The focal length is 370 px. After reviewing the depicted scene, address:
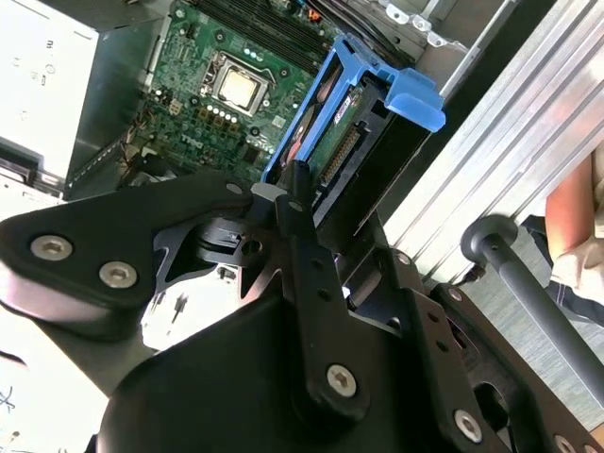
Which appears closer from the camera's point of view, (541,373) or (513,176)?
(513,176)

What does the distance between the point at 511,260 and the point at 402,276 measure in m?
0.44

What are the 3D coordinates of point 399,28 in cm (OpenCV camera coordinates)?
(10.4, -20.7, 39.1)

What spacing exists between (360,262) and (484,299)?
1.86m

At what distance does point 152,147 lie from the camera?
0.45m

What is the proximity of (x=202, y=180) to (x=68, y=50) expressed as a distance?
0.765 feet

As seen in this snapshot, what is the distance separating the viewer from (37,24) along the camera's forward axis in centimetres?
25.2

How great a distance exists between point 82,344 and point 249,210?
5.9 cm

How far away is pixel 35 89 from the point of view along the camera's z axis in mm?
275

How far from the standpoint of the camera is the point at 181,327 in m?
0.64

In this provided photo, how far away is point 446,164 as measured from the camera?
48.1 cm

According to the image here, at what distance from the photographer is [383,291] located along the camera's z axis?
11.5 cm

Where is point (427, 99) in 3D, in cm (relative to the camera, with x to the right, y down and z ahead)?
(3.9, -3.9, 11.7)

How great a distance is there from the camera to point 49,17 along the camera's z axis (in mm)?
250

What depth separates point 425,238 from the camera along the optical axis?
54.1cm

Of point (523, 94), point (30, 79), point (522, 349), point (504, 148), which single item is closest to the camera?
point (30, 79)

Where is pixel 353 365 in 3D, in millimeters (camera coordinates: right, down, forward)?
(10, 26, 69)

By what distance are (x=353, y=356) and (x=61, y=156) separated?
0.32m

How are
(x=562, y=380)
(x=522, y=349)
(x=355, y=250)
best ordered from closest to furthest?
(x=355, y=250)
(x=522, y=349)
(x=562, y=380)

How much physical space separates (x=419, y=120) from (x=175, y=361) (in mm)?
98

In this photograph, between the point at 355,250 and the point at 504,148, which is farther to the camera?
the point at 504,148

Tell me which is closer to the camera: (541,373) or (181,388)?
(181,388)

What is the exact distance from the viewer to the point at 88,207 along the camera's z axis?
0.08 metres
